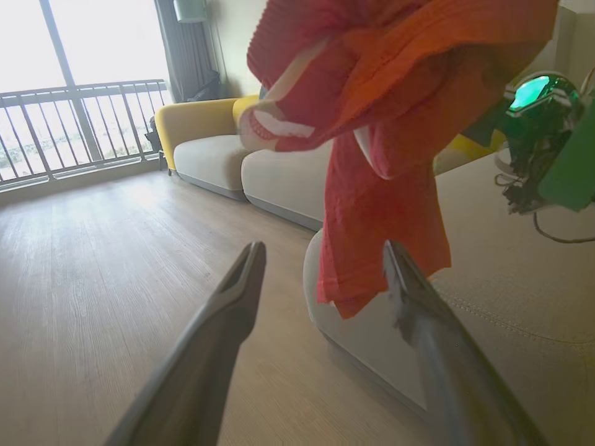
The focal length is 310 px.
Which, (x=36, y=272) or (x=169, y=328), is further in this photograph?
(x=36, y=272)

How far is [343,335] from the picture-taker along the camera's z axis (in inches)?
25.01

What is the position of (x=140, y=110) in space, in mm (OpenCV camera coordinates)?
(-1584, -1143, 3207)

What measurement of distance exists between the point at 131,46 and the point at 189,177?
67.64 inches

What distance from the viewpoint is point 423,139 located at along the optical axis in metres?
0.121

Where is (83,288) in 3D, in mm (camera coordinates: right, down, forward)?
(-822, 254, 1254)

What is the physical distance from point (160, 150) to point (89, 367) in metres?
2.593

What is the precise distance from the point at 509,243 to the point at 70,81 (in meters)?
3.612

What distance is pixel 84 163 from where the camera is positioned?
3.057 m

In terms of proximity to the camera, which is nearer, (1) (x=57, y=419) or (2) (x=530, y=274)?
(2) (x=530, y=274)

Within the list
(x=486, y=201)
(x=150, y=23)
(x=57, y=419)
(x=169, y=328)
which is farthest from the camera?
(x=150, y=23)

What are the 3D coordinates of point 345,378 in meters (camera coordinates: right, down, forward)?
(0.112, 0.362, 0.707)

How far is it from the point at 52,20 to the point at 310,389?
11.717ft

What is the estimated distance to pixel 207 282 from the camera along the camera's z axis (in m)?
1.159

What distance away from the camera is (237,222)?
65.75 inches

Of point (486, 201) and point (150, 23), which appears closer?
point (486, 201)

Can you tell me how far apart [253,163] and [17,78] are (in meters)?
2.495

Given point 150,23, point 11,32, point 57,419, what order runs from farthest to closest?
point 150,23 > point 11,32 > point 57,419

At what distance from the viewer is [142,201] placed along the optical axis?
2.246 m

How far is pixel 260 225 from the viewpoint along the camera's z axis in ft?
5.195

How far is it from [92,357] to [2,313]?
567 mm

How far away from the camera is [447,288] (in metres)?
0.424

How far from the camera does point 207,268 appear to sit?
49.50 inches
